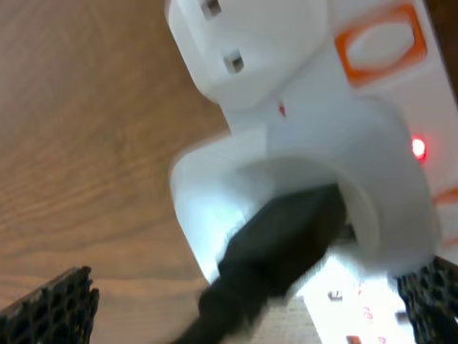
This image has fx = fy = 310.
Laterally, the white adapter lies away from the gripper tips by 0.4 centimetres right.
Aiming the end effector at the white adapter requires, in the camera image, a move up.
The fingertips would draw level with the white adapter after a forward move of 3.0 centimetres.
